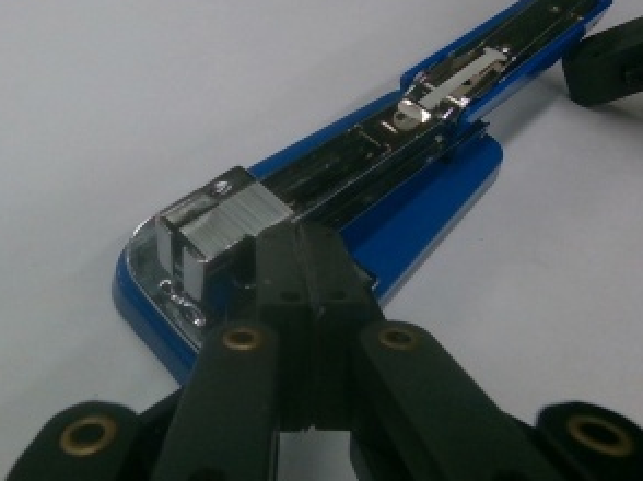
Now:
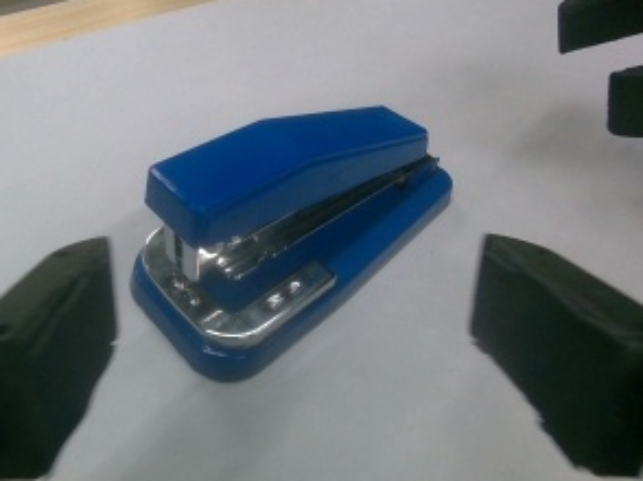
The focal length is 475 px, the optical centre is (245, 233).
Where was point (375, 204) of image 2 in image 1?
[419, 182]
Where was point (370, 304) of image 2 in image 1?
[417, 310]
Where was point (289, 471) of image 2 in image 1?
out of view
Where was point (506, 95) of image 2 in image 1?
hidden
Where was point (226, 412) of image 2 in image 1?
hidden
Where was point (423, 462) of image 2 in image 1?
out of view
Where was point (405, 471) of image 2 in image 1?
out of view
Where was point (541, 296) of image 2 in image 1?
on the gripper
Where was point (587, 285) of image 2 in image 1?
on the gripper
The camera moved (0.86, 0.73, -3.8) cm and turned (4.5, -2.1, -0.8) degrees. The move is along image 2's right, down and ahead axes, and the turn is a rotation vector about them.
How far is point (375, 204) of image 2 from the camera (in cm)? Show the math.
Match in image 1: (419, 182)
Lens distortion: small
Without the rotation = (419, 182) rotated by (-4.5, 2.1, 0.8) degrees = (439, 222)
Disparity in x = 439 - 375 = 64 px
Pixels from centre = 439 - 245 = 194 px
Depth = (focal length · move right - pixels from centre · move ahead) / disparity = (475 · 0.86 - 194 · (-3.8)) / 64 = (408.5 - (-737.2)) / 64 = 1145.7 / 64 = 17.9 cm
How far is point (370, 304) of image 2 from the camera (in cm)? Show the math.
Match in image 1: (417, 310)
Lens distortion: small
Without the rotation = (417, 310) rotated by (-4.5, 2.1, 0.8) degrees = (439, 353)
Disparity in x = 439 - 370 = 69 px
Pixels from centre = 439 - 245 = 194 px
Depth = (focal length · move right - pixels from centre · move ahead) / disparity = (475 · 0.86 - 194 · (-3.8)) / 69 = (408.5 - (-737.2)) / 69 = 1145.7 / 69 = 16.6 cm
